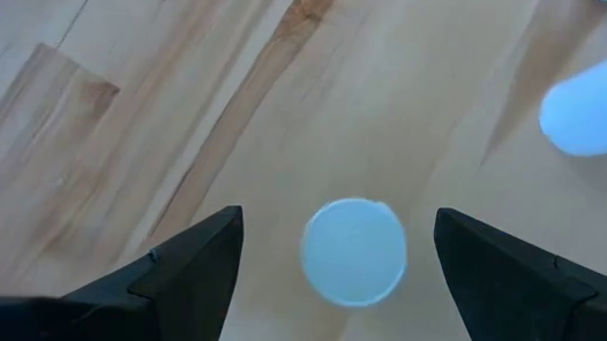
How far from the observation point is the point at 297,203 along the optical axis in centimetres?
15.9

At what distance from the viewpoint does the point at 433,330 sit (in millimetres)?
153

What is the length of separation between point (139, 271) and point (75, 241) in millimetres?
115

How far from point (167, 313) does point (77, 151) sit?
0.429ft

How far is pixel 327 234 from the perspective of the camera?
92 millimetres

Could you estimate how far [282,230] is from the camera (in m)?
0.158

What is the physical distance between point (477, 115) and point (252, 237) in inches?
4.33

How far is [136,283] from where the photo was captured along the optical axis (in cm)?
6.3

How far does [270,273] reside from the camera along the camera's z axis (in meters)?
0.157

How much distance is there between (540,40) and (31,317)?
195 millimetres

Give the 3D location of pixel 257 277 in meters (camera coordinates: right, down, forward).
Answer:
(-0.019, 0.044, 0.157)

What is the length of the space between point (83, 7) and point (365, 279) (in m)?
0.171

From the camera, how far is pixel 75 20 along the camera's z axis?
169 mm

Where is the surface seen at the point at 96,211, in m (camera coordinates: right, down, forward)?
(-0.088, 0.017, 0.161)

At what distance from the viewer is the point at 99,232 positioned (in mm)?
161

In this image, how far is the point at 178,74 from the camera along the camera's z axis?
16.5 cm

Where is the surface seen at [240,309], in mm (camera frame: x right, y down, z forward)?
(-26, 57, 156)

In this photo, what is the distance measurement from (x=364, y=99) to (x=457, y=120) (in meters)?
0.041
